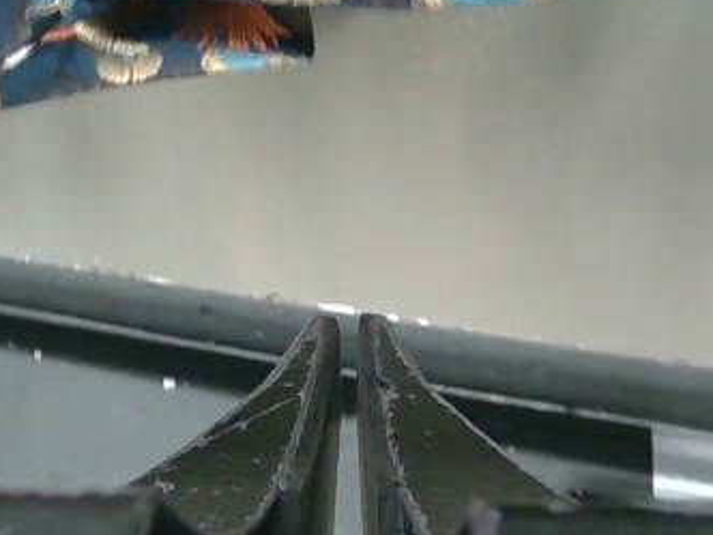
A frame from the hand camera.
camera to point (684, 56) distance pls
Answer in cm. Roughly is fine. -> It's 16 cm away.
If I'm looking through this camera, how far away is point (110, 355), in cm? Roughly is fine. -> About 28 cm from the camera.
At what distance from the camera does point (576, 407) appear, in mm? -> Around 231 mm.
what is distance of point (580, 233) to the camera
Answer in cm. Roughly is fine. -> Roughly 19 cm from the viewpoint.
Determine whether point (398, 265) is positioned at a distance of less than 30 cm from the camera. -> Yes.
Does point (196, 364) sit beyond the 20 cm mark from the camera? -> Yes.
